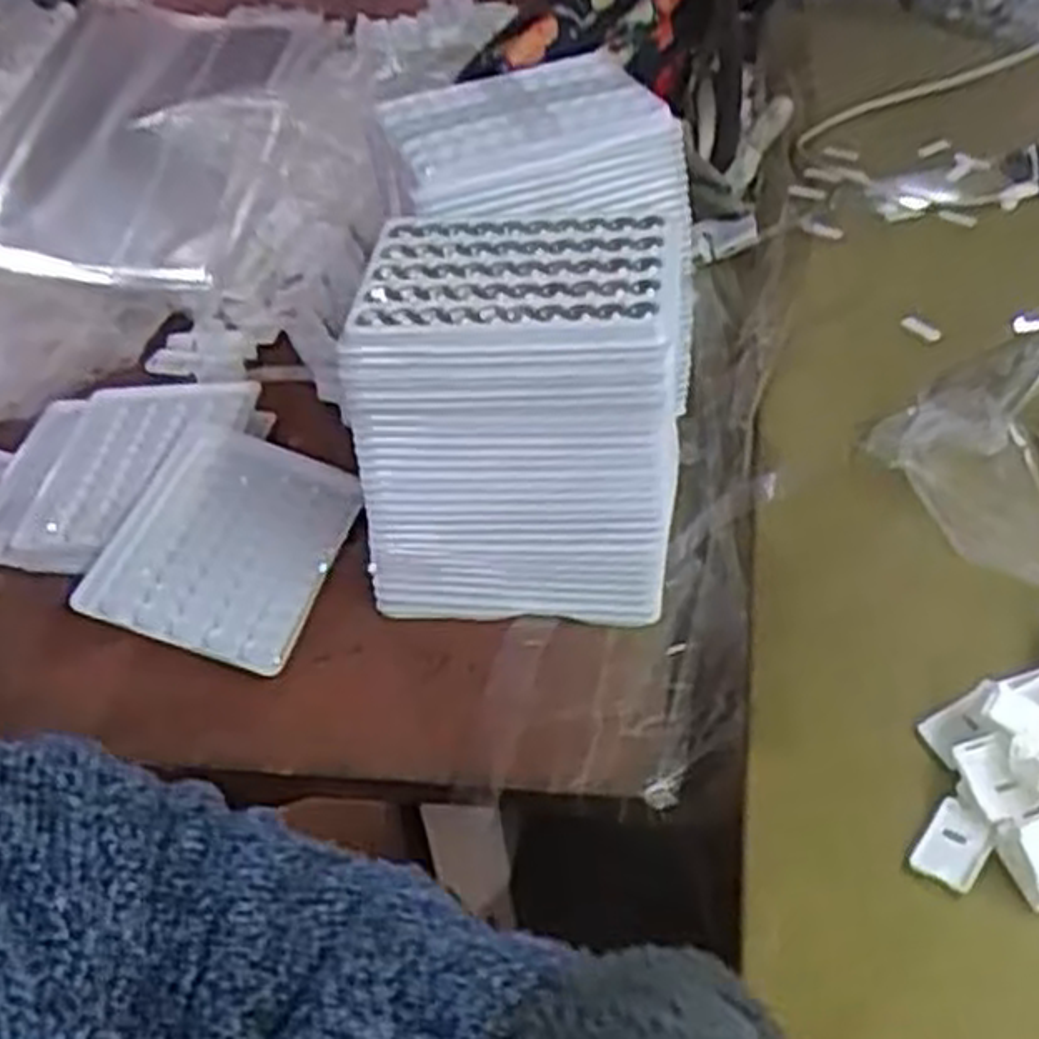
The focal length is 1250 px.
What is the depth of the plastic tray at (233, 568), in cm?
58.1
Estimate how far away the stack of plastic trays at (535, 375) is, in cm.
58.3
